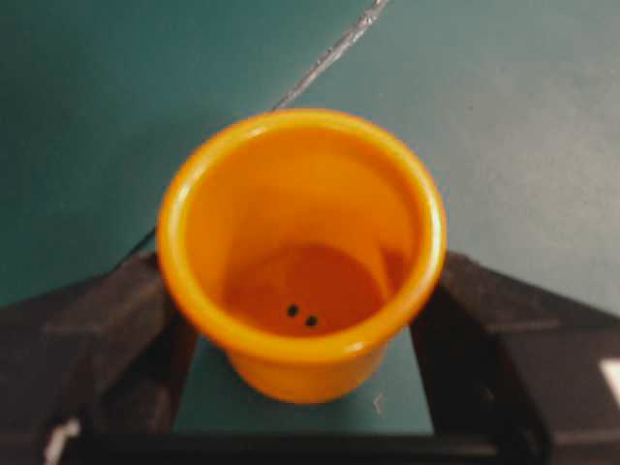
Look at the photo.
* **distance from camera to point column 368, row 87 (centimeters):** 20
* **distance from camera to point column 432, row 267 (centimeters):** 12
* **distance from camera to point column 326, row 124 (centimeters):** 13
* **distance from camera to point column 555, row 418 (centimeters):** 7
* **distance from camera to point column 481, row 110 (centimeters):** 19
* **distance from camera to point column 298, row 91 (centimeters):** 20
